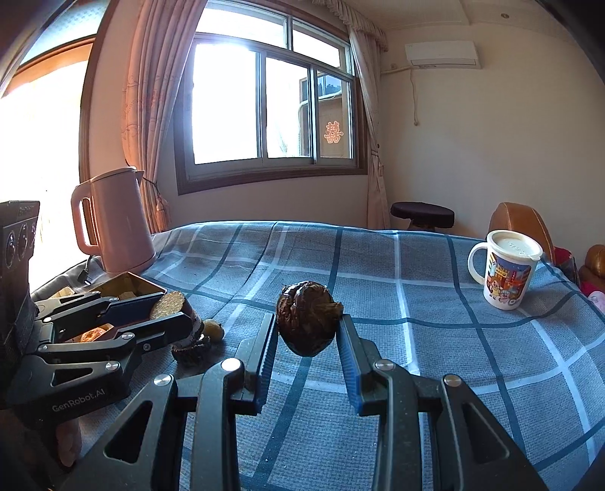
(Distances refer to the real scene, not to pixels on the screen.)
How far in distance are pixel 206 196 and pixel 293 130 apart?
90.8cm

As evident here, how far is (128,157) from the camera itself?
0.784 meters

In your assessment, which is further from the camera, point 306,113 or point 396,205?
point 396,205

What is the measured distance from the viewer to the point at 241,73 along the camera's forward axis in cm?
114.1

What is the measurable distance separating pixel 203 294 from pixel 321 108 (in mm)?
2014

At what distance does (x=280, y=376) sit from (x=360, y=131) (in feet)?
7.788

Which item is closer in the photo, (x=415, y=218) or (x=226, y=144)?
(x=226, y=144)

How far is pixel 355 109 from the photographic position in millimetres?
1919

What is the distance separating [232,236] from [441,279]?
15.64 inches

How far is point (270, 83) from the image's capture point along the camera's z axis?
1310 millimetres

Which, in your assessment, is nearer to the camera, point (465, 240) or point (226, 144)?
point (465, 240)

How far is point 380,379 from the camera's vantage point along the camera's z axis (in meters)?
0.071

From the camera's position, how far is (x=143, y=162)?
2.666 ft

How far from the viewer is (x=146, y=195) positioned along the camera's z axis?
871mm

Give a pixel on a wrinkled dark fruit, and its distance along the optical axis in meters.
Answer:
[307,316], 0.107 meters

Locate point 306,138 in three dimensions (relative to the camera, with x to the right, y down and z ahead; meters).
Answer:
(0.010, -1.005, 1.729)

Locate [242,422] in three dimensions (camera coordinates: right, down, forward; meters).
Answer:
(-0.049, 0.128, 0.145)

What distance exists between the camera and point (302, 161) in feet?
5.629
